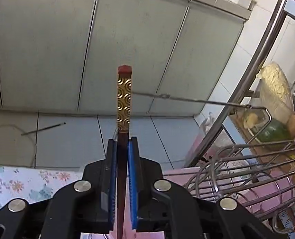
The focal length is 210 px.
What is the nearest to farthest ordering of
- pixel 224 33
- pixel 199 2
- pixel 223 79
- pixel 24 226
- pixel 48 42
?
pixel 24 226
pixel 48 42
pixel 199 2
pixel 224 33
pixel 223 79

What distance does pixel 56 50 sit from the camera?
0.79m

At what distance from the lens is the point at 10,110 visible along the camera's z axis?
37.86 inches

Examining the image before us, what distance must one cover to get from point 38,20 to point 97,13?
0.23 meters

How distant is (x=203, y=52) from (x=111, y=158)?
1038 millimetres

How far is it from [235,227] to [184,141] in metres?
1.22

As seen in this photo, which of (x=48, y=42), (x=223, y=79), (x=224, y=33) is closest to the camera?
(x=48, y=42)

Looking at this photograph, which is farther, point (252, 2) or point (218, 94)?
point (218, 94)

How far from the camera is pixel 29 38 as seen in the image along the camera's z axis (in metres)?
0.70

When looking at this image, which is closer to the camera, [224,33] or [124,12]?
[124,12]

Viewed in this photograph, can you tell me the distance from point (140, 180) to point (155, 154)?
1.05 meters

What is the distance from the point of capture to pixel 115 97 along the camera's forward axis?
1.07m

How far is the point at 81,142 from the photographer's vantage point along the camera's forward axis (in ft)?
3.30

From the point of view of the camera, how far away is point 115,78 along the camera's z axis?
3.225ft

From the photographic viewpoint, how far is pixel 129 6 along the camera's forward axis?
2.459ft

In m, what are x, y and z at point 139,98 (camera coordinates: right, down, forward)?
(-0.044, -0.110, 1.129)

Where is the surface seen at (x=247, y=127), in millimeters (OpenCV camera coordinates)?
(291, 31, 573)

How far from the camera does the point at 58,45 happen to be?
77.3 centimetres

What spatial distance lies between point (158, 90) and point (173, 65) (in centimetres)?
16.4

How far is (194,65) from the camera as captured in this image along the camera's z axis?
1070 mm

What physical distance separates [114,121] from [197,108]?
0.54 metres

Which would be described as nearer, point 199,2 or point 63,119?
point 199,2

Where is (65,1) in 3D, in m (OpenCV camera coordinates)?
(-0.295, -0.431, 0.655)
